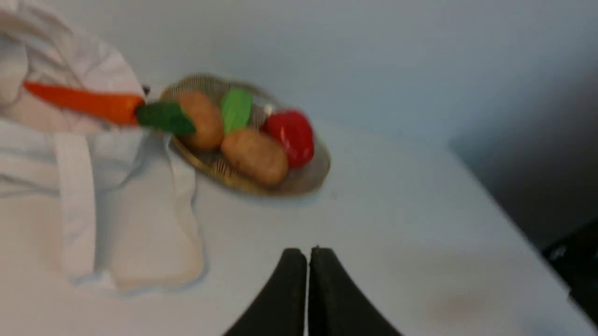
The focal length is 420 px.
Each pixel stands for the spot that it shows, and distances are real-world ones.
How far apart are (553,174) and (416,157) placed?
22.62 inches

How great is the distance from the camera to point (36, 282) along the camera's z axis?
0.344 metres

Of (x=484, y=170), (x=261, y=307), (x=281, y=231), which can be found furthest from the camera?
(x=484, y=170)

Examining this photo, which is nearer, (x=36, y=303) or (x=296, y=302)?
(x=296, y=302)

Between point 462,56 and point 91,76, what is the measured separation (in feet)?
1.941

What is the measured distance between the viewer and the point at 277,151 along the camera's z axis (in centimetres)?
54.9

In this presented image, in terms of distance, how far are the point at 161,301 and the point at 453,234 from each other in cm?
57.4

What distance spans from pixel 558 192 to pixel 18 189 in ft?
4.882

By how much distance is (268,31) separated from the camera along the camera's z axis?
59.1cm

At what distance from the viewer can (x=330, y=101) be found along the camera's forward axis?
73.2cm

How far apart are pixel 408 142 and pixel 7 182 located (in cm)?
74.8

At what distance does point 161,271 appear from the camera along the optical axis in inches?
16.13

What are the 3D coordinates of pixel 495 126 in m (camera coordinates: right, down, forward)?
(0.438, -0.105, 0.952)

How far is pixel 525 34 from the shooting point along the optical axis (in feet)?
2.451

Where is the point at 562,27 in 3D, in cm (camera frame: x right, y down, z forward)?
(46.8, -26.2, 75.7)

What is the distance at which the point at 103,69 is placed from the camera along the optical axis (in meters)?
0.474

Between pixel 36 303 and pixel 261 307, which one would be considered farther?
pixel 36 303

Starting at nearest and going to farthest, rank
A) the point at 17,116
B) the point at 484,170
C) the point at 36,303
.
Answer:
the point at 36,303 < the point at 17,116 < the point at 484,170

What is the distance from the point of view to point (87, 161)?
34.9cm

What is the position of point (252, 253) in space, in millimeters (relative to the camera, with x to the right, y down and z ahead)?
(-56, 93, 488)

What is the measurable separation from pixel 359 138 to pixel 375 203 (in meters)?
0.170

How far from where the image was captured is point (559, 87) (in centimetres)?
90.2

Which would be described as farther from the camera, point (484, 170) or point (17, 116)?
point (484, 170)
